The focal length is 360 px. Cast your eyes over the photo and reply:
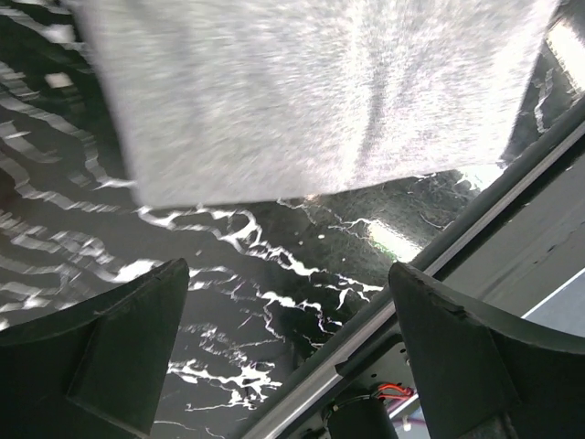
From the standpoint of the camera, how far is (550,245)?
30.5 centimetres

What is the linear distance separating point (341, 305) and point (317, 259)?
5.7cm

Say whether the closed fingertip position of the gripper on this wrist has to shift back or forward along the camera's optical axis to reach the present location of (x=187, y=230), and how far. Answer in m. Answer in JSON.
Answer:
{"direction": "forward", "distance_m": 0.080}

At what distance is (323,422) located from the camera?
369 mm

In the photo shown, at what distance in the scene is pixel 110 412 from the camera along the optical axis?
8.5cm

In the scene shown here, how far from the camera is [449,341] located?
9.4cm

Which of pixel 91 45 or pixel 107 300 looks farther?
pixel 91 45

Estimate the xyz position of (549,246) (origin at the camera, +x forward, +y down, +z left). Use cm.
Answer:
(30.5, 2.0, -22.2)

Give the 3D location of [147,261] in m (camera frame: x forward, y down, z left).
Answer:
(0.236, 0.025, 0.097)

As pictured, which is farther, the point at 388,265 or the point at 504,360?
the point at 388,265

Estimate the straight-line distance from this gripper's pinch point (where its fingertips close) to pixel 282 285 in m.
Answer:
0.13

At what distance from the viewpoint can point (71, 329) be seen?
73 mm

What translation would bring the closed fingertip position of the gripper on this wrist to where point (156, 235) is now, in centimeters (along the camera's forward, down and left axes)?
(7.7, -1.1, 8.5)

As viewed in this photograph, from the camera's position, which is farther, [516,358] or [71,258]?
[71,258]

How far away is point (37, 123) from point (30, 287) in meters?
0.11

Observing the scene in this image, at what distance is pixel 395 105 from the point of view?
8.22 inches

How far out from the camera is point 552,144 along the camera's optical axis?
253mm

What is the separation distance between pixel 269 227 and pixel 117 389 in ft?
0.52

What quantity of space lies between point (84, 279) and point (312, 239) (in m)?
0.15

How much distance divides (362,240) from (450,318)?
0.17m

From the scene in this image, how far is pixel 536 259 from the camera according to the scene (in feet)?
1.02

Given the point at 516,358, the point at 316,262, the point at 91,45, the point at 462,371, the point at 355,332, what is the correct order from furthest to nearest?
the point at 355,332, the point at 316,262, the point at 91,45, the point at 462,371, the point at 516,358

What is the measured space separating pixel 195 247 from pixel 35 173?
9.8 cm

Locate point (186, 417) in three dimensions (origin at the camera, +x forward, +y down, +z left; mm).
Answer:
(340, 187, 103)

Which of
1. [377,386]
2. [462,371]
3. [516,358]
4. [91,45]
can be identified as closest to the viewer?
[516,358]

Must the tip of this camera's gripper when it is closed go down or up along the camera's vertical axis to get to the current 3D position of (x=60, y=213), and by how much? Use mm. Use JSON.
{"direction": "up", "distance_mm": 25}

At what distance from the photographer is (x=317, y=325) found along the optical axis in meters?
0.30
